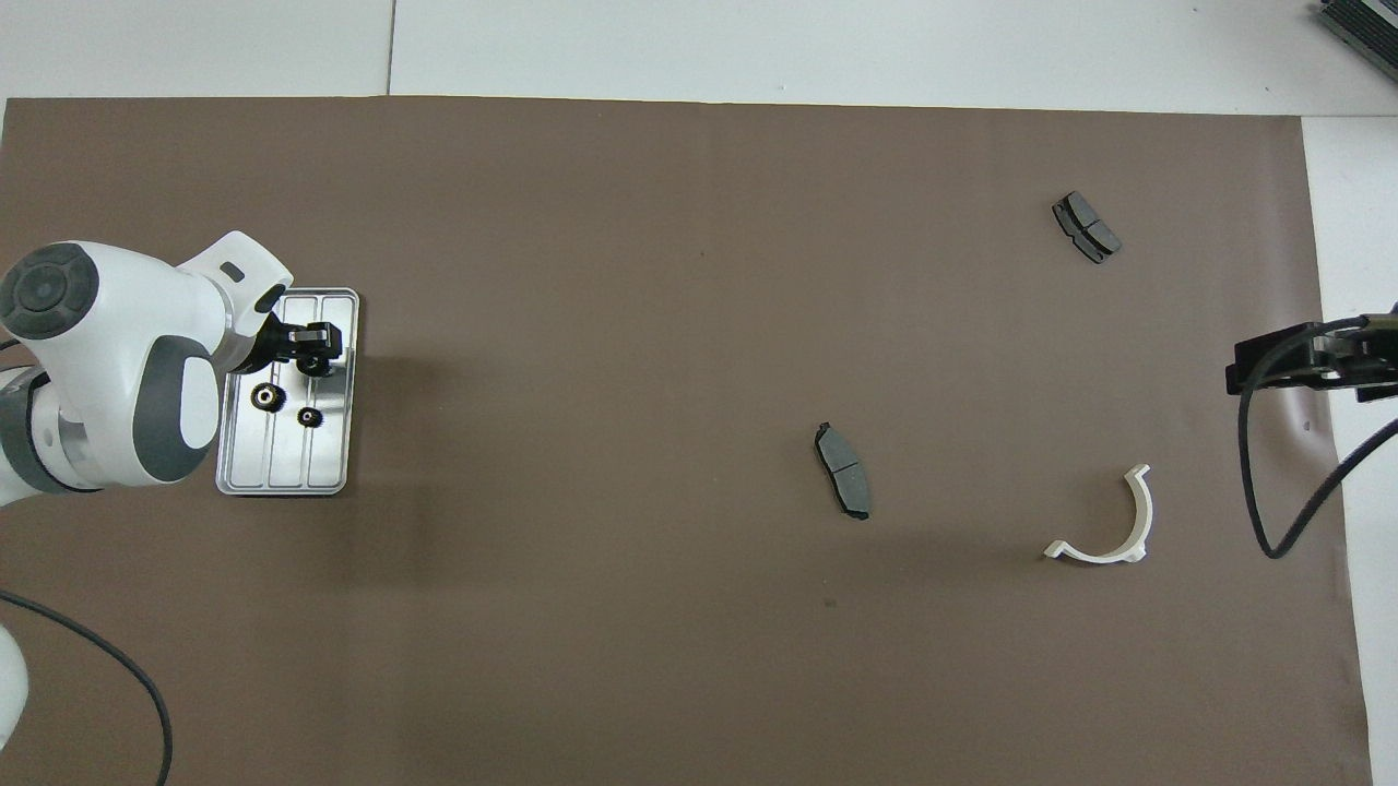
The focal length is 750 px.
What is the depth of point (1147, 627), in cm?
85.2
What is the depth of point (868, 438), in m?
0.88
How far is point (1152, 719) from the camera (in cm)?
83.6
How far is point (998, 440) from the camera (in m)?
0.88
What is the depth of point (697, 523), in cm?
86.0
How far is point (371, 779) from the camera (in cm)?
81.5
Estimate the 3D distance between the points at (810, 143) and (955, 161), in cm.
17.9
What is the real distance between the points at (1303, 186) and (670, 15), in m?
0.81
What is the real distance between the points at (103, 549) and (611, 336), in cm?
62.3
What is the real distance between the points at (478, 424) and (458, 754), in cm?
36.4
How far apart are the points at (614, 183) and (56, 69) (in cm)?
71.8
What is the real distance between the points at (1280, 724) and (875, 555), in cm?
48.8
